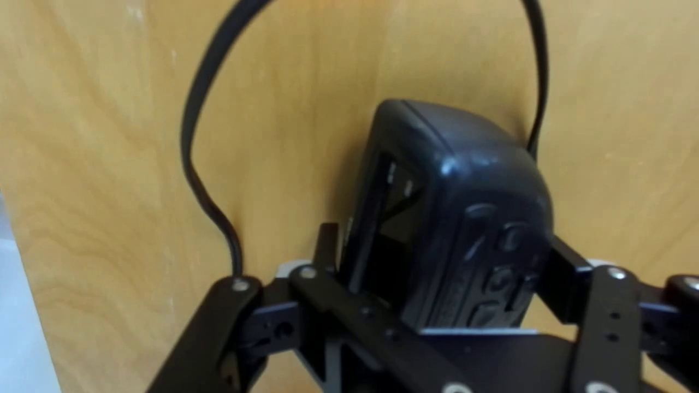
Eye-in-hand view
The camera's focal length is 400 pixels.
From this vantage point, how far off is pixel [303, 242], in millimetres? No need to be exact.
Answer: ~179 mm
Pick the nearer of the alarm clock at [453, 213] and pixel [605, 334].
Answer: pixel [605, 334]
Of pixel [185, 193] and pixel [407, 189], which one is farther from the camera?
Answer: pixel [185, 193]
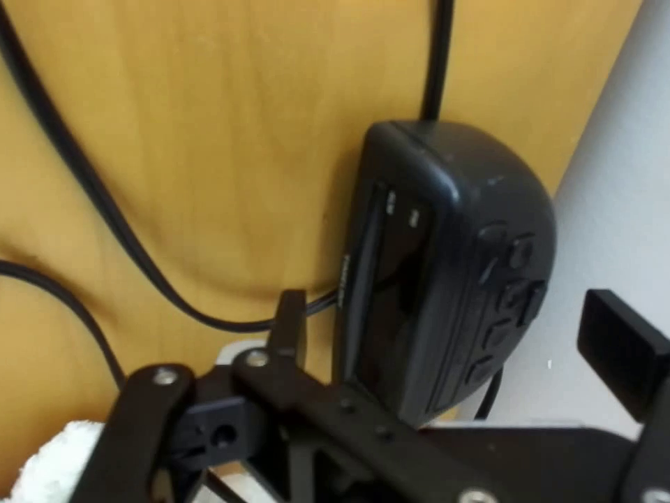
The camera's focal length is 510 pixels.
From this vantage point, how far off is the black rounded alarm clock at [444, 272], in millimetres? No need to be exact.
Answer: ~138 mm
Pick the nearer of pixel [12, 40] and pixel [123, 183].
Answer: pixel [12, 40]
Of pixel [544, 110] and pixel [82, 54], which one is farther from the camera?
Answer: pixel [544, 110]
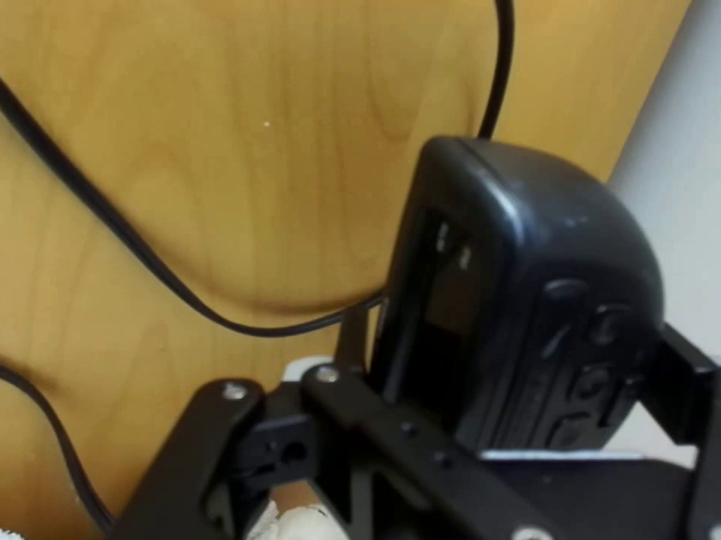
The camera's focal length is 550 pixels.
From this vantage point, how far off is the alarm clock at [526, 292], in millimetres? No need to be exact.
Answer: ~106 mm
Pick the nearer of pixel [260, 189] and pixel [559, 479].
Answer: pixel [559, 479]
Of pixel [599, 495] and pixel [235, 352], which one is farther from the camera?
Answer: pixel [235, 352]
